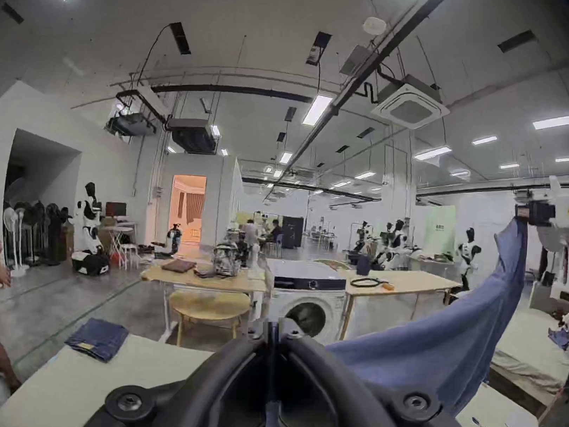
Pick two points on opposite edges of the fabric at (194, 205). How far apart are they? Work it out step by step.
True span: about 85.4 cm
Edges: (194, 219), (195, 193)
Span in the image = sqrt((195 - 194)^2 + (219 - 193)^2) = 26 px
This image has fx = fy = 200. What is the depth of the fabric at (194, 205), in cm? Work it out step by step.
Depth = focal length * true span / span in the image = 200 * 85.4 / 26 = 656.9 cm
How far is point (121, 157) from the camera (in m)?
4.402
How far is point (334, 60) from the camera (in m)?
3.581
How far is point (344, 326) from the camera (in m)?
1.563
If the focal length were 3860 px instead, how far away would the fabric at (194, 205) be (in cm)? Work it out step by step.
Depth = focal length * true span / span in the image = 3860 * 85.4 / 26 = 12678.6 cm
